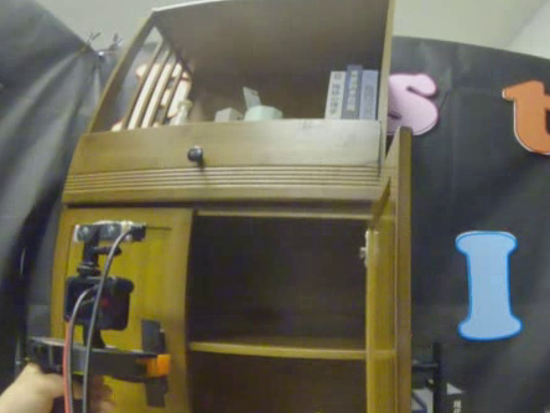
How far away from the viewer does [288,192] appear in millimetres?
603

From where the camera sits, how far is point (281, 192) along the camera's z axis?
1.986 ft

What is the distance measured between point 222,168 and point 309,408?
0.664 meters

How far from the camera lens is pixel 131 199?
2.175 ft

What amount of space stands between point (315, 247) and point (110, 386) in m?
0.568

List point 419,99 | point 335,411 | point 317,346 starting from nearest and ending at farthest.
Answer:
point 317,346
point 335,411
point 419,99

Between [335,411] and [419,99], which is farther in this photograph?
[419,99]

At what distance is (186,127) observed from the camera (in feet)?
2.253

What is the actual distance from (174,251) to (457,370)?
739 millimetres

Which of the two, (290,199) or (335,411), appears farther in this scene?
(335,411)

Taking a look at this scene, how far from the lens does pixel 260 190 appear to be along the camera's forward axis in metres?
0.614

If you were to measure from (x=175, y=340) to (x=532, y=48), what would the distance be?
2.368 metres

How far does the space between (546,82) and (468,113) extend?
0.344m

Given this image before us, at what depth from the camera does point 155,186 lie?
0.659 meters

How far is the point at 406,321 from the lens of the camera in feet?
0.812

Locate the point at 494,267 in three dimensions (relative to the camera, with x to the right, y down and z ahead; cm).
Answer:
(55.2, 17.2, 88.2)

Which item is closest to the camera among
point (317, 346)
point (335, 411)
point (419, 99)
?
point (317, 346)

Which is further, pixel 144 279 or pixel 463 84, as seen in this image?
pixel 463 84

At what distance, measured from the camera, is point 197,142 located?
671 millimetres

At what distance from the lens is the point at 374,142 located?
1.985 feet

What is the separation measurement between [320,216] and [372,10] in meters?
0.589

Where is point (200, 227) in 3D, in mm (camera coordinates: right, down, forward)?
(-128, 36, 664)

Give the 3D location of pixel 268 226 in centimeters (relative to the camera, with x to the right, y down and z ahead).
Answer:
(-1.3, 4.0, 73.3)
